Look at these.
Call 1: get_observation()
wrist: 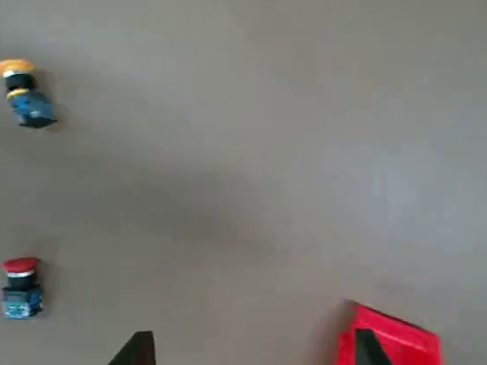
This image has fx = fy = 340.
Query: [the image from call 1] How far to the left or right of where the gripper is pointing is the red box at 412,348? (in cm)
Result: right: 18.2 cm
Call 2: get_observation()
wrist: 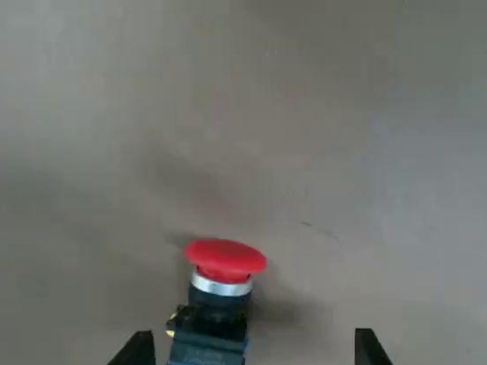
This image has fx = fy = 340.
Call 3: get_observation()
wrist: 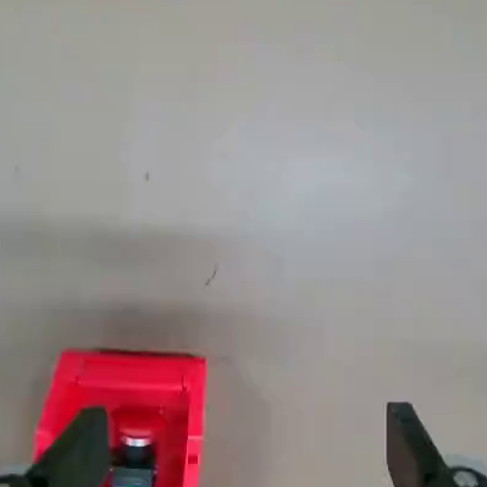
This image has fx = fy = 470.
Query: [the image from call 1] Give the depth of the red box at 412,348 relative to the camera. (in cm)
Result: 43.5 cm
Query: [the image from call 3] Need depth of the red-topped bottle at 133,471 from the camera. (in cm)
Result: 39.4 cm
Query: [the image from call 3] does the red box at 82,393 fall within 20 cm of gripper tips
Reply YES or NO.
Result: NO
